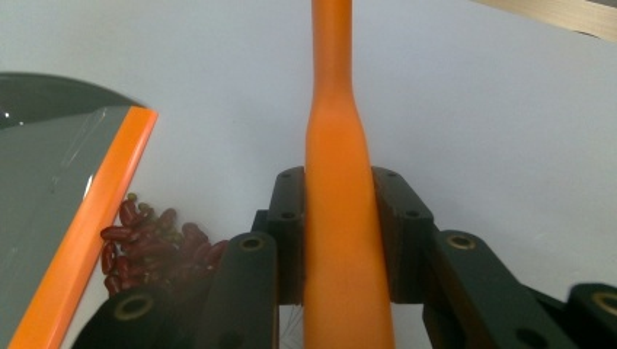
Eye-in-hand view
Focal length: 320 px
Q: Check which of the surface at (64, 231) and the surface at (566, 137) is farther from the camera.
1) the surface at (566, 137)
2) the surface at (64, 231)
A: 1
Q: Quick one: depth of the surface at (540, 93)?
1) 310 mm
2) 212 mm
A: 2
Q: Along the camera's optical axis, how much farther is the surface at (213, 64) than the surface at (53, 223)?
1) 100 mm
2) 70 mm
3) 49 mm
A: 2
Q: Guess how far the surface at (470, 137) is from the lens.
1) 21 mm
2) 45 mm
3) 93 mm
4) 194 mm
A: 4
Q: Give an estimate of the distance between the surface at (540, 93) and the surface at (598, 77).
1) 23 mm
2) 48 mm
3) 33 mm
A: 2
